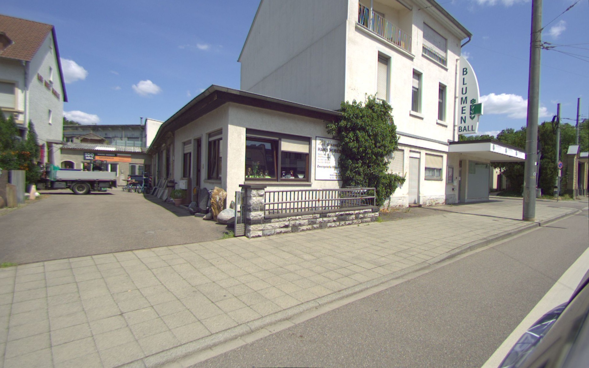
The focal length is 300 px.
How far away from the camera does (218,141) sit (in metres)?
9.59

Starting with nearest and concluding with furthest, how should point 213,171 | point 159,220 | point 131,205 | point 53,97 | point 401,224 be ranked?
point 159,220 → point 401,224 → point 213,171 → point 131,205 → point 53,97

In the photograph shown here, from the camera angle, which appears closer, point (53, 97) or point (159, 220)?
point (159, 220)

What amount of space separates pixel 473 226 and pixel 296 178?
19.0 feet

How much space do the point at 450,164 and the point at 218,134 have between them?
14.4m

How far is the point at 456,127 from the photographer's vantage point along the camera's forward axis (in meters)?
18.3

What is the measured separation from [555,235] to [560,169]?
2649 cm

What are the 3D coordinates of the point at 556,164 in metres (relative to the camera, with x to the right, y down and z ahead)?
(25.25, -1.48, 28.88)

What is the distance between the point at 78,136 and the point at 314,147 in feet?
118

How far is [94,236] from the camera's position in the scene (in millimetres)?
6003

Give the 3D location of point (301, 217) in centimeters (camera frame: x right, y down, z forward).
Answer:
(28, 89, 768)

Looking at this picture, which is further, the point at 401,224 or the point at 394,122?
the point at 394,122

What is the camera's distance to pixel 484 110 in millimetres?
17203

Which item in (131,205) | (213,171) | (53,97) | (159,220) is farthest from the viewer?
(53,97)

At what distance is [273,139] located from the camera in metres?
9.80

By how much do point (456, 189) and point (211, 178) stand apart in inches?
611

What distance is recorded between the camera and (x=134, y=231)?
258 inches

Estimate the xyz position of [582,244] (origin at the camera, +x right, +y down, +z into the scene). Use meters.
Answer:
(7.31, 1.54, 7.62)

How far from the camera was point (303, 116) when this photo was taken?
10296mm

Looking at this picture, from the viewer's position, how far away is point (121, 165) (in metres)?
31.0

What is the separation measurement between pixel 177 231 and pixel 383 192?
867 cm

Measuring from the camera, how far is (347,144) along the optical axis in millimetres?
11157

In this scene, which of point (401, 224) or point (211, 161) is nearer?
point (401, 224)
